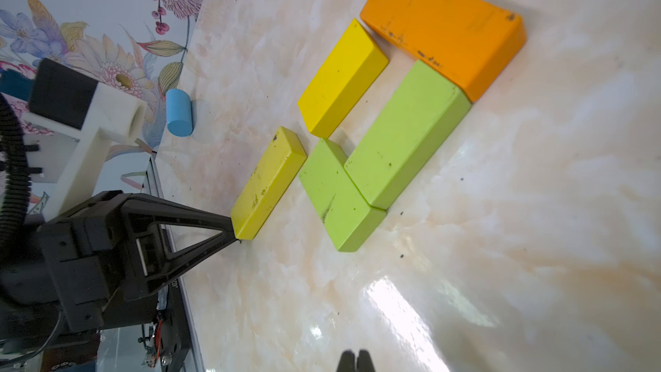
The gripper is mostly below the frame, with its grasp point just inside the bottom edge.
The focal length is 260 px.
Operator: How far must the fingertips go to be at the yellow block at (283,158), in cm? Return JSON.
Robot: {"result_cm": 13.9}
